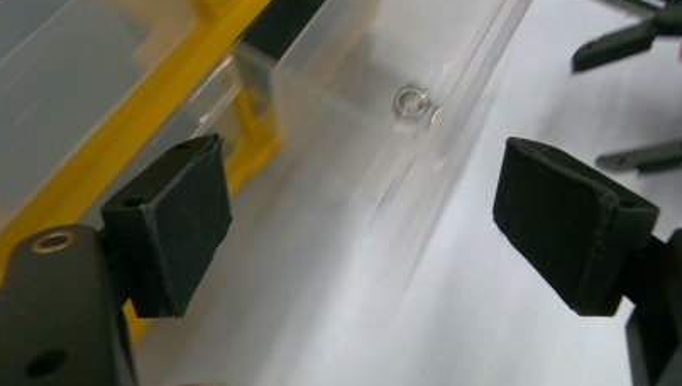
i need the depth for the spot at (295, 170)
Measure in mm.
246 mm.
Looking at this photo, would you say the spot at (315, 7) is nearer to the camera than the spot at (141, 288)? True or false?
False.
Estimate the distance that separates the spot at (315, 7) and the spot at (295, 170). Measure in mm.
118 mm.
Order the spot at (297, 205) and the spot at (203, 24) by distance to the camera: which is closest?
The spot at (203, 24).
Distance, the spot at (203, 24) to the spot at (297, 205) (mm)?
130 mm.
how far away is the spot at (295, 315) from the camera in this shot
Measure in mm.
218 mm.
